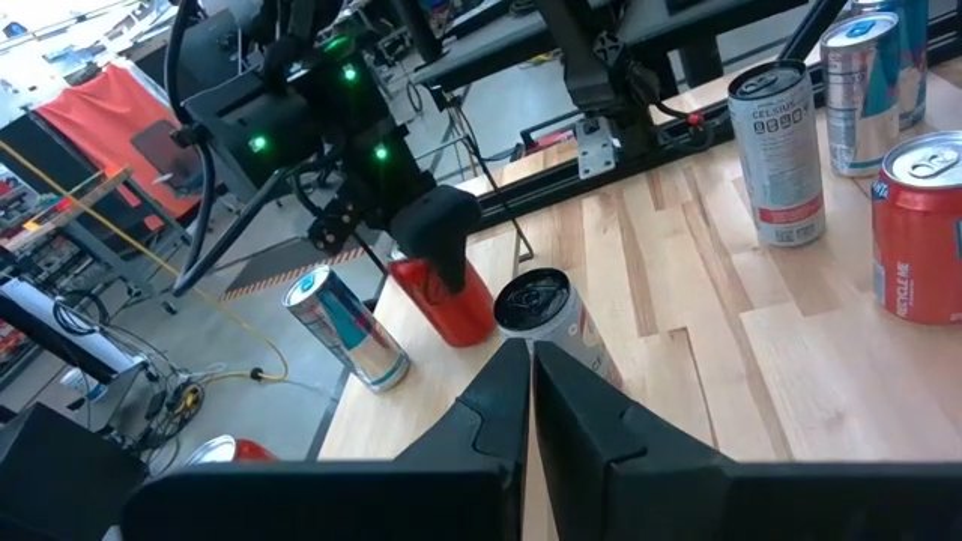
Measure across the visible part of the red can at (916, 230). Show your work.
Actual size ≈ 12.5 cm
Opposite edges: (916, 139), (916, 322)
Size in pixels = 322 - 139 = 183 px
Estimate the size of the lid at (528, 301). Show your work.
Actual size ≈ 5.3 cm
Opposite edges: (495, 318), (569, 281)
Size in pixels = √((569 - 495)² + (318 - 281)²) = 83 px
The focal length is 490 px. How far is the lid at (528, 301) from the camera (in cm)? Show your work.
Depth = focal length · actual size / size in pixels = 490 · 5.3 / 83 = 31.3 cm
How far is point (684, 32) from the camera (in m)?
0.817
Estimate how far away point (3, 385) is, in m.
3.691
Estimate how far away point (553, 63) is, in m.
3.751
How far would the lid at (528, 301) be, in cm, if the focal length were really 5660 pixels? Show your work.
Depth = focal length · actual size / size in pixels = 5660 · 5.3 / 83 = 361.4 cm
